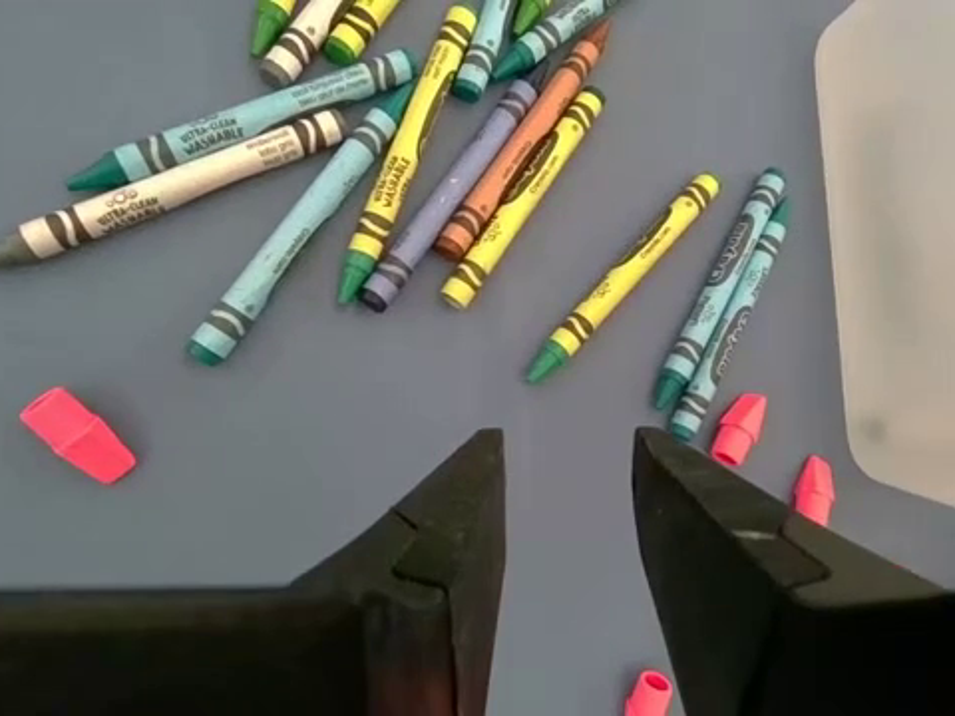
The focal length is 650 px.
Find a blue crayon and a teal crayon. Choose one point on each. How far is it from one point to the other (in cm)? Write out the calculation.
Blue crayon: pixel (223, 329), depth ≈ 15.8 cm
Teal crayon: pixel (205, 136), depth ≈ 15.9 cm
Offset in the image plane ≈ 4.8 cm
Depth offset = 15.9 − 15.8 = 0.1 cm
Distance = √(offset in the image plane² + depth offset²) = √(4.8² + 0.1²) = 4.8 cm
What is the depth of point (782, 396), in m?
0.223
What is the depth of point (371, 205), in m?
0.172
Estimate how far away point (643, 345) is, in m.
0.205
